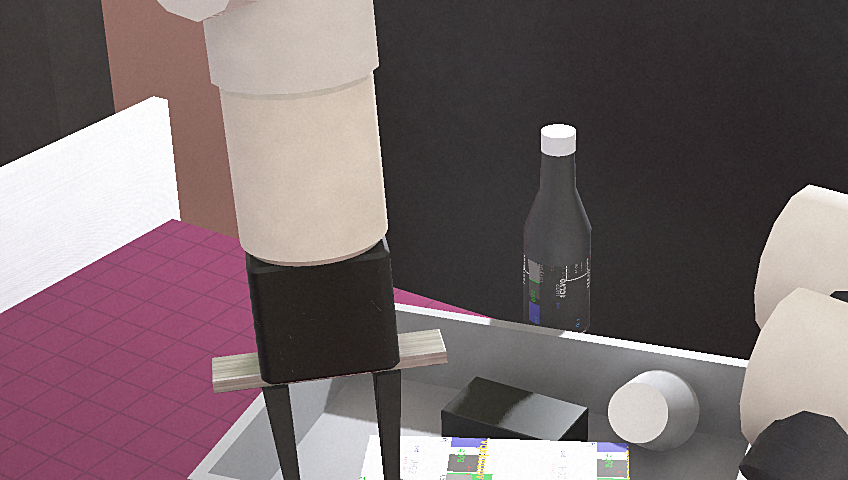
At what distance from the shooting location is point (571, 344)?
136.8cm

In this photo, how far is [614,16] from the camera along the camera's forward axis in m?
1.631

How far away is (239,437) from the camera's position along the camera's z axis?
1249 mm

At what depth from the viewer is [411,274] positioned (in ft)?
6.364

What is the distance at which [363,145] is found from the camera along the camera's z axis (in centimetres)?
58.1

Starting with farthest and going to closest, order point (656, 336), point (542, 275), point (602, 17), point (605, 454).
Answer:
point (656, 336) → point (602, 17) → point (542, 275) → point (605, 454)

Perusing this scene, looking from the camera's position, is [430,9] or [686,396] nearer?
[686,396]

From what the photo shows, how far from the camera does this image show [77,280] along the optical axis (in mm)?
1646

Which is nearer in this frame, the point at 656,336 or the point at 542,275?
the point at 542,275

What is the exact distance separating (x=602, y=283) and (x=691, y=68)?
0.289 meters

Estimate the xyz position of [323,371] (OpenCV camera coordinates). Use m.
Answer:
(-0.038, 0.050, 0.608)

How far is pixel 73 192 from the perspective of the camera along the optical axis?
163.3 centimetres

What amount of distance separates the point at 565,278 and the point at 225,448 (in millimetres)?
351

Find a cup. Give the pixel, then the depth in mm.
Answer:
(655, 410), 1242 mm

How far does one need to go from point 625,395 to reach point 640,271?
1.648ft

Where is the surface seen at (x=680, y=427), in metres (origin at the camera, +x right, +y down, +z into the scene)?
(0.206, 0.151, 1.283)

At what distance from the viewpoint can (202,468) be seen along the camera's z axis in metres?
1.209

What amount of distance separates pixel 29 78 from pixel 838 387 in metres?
2.686
